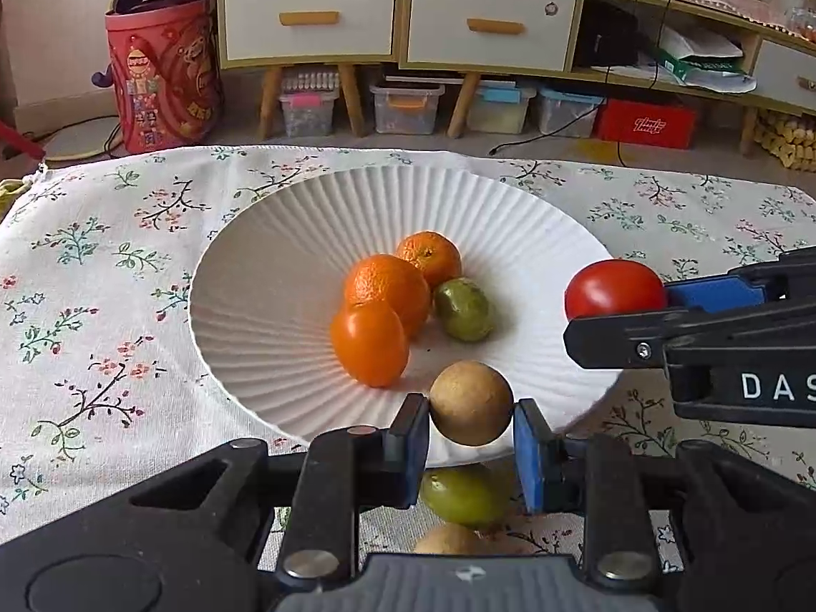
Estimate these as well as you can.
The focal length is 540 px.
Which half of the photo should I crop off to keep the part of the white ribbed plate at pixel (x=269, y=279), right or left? right
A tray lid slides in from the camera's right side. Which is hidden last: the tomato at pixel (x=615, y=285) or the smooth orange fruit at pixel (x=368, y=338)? the smooth orange fruit
